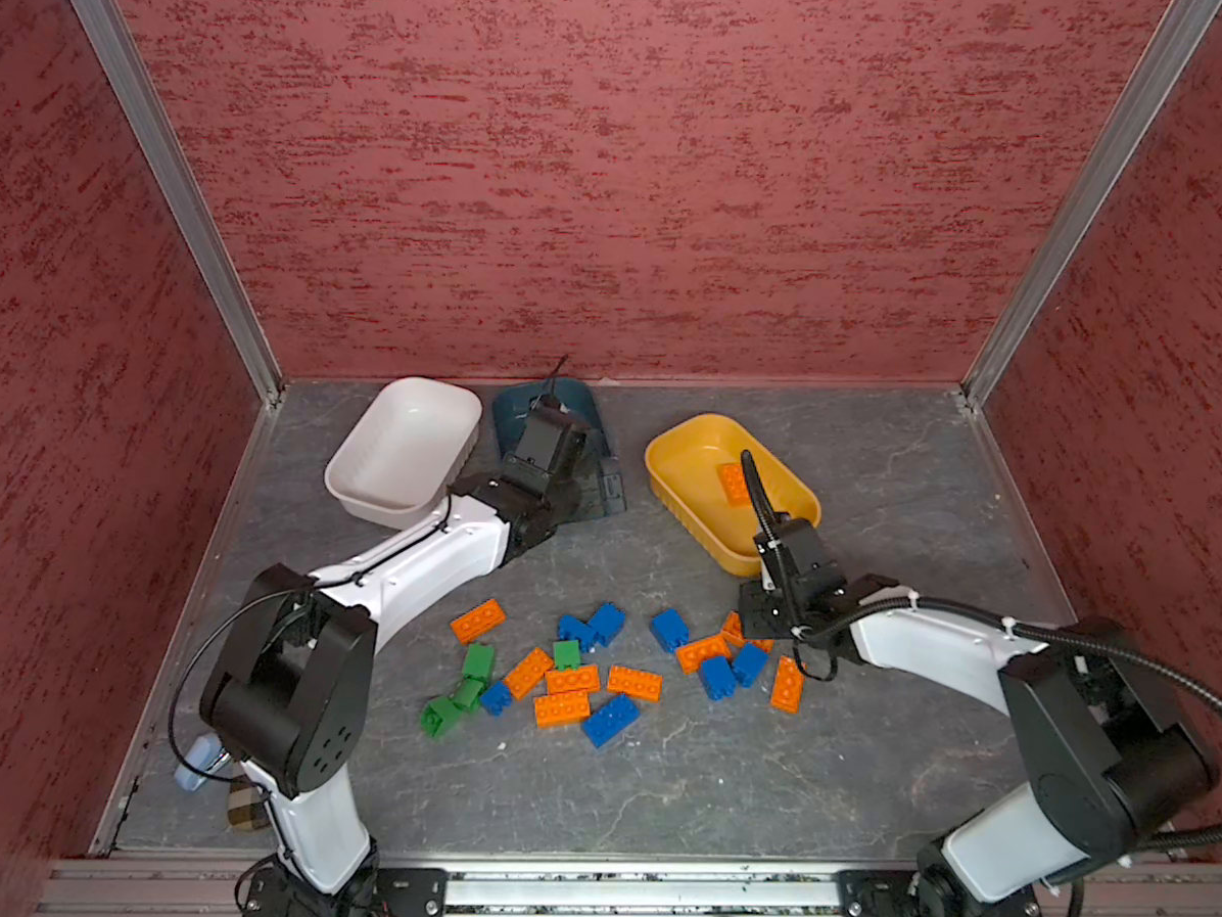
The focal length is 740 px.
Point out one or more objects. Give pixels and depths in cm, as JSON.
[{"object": "blue lego right of centre", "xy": [669, 626], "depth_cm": 97.4}, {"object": "green lego", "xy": [438, 714], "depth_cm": 86.3}, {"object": "orange lego", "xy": [550, 713], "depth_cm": 87.3}, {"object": "large blue lego", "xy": [604, 727], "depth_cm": 86.6}, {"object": "orange lego", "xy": [647, 687], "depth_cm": 90.2}, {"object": "green lego", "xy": [463, 697], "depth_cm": 89.1}]
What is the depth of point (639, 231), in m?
1.04
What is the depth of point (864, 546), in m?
1.05
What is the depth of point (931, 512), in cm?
108.2
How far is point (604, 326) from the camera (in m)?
1.17
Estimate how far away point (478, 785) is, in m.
0.84
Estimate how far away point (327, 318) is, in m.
1.18
